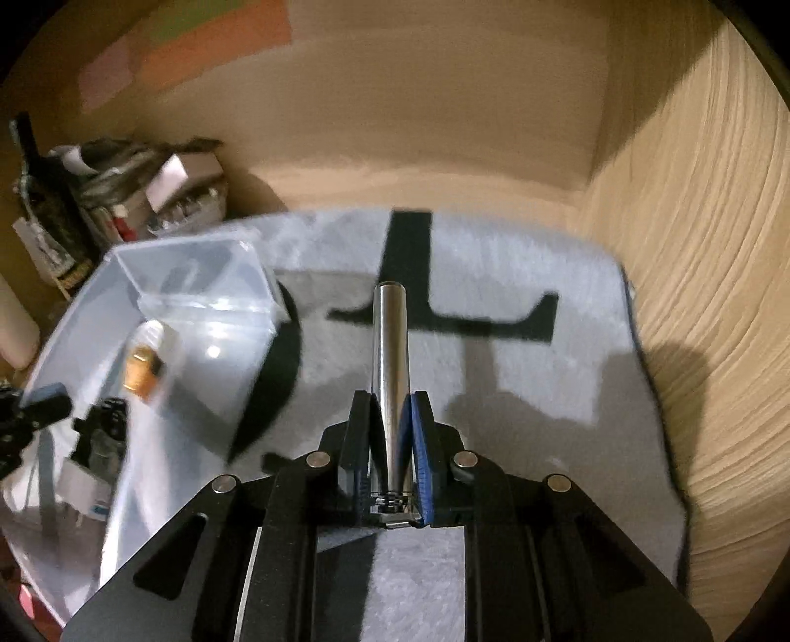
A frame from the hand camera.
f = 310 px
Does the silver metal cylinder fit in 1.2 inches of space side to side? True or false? true
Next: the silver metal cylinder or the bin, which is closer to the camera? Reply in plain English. I'd say the silver metal cylinder.
